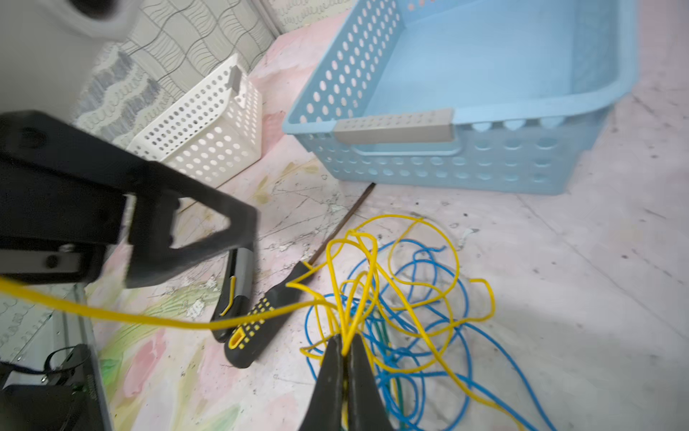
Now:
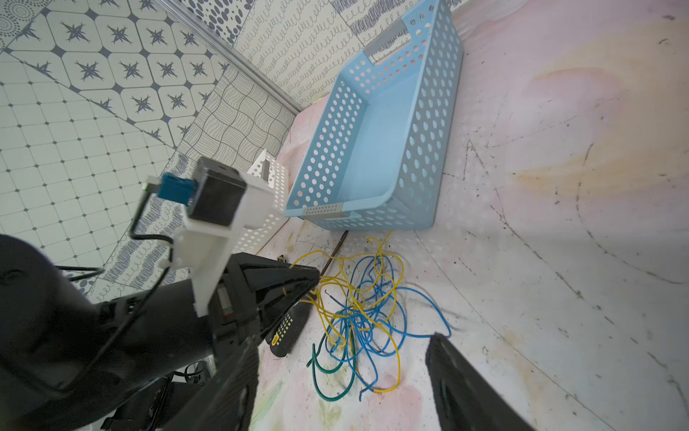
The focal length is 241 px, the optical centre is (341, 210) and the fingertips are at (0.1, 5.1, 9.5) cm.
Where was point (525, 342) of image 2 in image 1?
out of view
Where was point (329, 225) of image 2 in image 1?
[356, 165]
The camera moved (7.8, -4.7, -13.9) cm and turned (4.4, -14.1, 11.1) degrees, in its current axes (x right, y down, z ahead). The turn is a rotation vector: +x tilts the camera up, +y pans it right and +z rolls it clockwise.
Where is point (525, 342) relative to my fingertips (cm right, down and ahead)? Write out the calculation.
In image 1: out of view, so can't triangulate
Estimated depth ≈ 16.8 cm
Right of the camera ≈ 12.8 cm
Down from the camera ≈ 8.6 cm
From the fingertips = (right, down, depth) − fingertips = (12.8, 8.6, 16.8) − (0.1, 5.1, 9.5) = (12.7, 3.5, 7.3) cm
Between the fingers? no
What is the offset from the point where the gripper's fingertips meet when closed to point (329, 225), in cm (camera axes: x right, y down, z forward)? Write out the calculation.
In image 1: (356, 165)
Lens distortion: small
With the camera's turn undone = (356, 165) rotated by (-4.4, 14.1, -11.1) degrees = (409, 174)
Shift in x = 409 − 329 = 80 px
Pixels from centre = 409 − 341 = 68 px
Depth = (focal length × move right − pixels from centre × move ahead) ÷ shift = (241 × 7.8 − 68 × (-13.9)) ÷ 80 = (1879.8 − (-945.2)) ÷ 80 = 2825 ÷ 80 = 35.3 cm
Right of the camera ≈ -1.7 cm
Down from the camera ≈ 1.9 cm
From the fingertips = (right, down, depth) − fingertips = (-1.7, 1.9, 35.3) − (0.1, 5.1, 9.5) = (-1.8, -3.2, 25.8) cm
Between the fingers? no
